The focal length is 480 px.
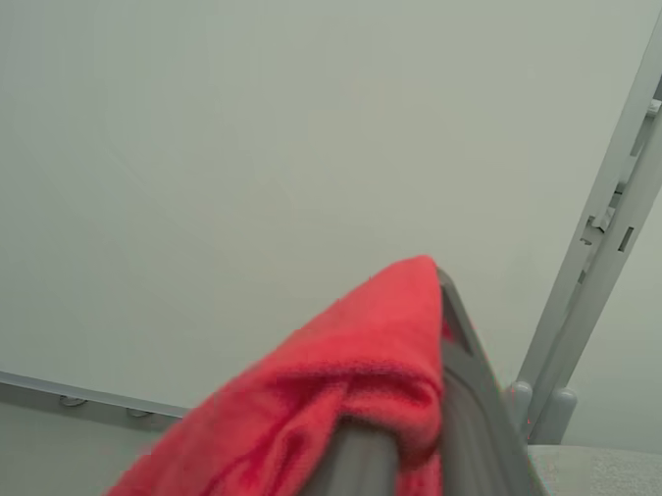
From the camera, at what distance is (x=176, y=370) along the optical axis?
28.86 inches

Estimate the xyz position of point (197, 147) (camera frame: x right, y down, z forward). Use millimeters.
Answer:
(-159, -122, 607)

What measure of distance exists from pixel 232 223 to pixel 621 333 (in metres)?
0.557

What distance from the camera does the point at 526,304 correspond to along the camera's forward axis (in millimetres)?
634

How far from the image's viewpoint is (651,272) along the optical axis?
595mm

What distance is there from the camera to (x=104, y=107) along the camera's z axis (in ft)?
1.972

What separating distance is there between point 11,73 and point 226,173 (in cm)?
26.6

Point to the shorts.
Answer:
[324,421]

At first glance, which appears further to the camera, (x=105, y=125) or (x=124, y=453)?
(x=124, y=453)

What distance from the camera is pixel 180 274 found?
26.54 inches

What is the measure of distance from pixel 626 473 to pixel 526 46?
1.473 ft

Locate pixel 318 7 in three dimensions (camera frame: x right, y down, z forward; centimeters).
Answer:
(-1.4, -26.5, 53.0)

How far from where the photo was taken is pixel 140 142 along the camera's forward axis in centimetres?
61.3

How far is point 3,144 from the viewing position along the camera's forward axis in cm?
63.3

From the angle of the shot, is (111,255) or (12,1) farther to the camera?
(111,255)

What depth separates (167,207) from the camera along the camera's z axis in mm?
641

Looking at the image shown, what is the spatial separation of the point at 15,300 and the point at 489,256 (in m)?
0.651

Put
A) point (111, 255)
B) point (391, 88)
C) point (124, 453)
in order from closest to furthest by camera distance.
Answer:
1. point (391, 88)
2. point (111, 255)
3. point (124, 453)
